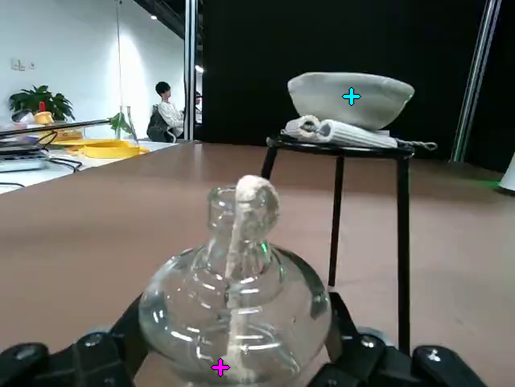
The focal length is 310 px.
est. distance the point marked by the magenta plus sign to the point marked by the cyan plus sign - 123 mm
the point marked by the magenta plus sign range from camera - 99 mm
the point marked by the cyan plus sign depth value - 143 mm
